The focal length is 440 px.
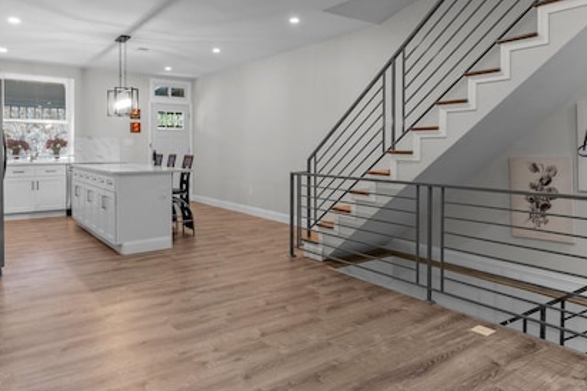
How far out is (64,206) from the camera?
7704 millimetres

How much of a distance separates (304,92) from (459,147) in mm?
3385

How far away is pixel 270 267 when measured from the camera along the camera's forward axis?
4.52m

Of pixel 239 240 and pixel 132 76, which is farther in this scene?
pixel 132 76

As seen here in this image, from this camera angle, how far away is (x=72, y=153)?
27.6 ft

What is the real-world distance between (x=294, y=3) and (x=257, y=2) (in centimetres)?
41

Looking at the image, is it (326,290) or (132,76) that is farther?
(132,76)

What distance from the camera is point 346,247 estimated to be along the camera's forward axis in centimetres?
497

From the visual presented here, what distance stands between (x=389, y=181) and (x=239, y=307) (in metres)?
1.56

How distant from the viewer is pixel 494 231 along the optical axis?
472 cm

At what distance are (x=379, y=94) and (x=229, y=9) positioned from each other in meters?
2.09

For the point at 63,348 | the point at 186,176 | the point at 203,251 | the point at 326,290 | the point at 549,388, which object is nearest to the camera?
the point at 549,388

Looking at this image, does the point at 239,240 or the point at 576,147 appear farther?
the point at 239,240

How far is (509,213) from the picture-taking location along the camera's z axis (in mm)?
4517

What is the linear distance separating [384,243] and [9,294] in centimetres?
401

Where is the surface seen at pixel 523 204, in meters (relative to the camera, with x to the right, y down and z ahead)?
(2.29, 0.08, 4.36)

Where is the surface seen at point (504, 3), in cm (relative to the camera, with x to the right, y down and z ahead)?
(213, -193, 420)

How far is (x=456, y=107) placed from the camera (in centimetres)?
353

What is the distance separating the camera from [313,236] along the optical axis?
217 inches

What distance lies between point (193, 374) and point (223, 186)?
6.56m

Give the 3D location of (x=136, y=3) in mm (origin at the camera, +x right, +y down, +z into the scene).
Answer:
(-1715, -2104, 4627)

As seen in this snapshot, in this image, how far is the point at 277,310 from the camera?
3357 mm

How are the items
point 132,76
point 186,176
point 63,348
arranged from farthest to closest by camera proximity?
point 132,76
point 186,176
point 63,348
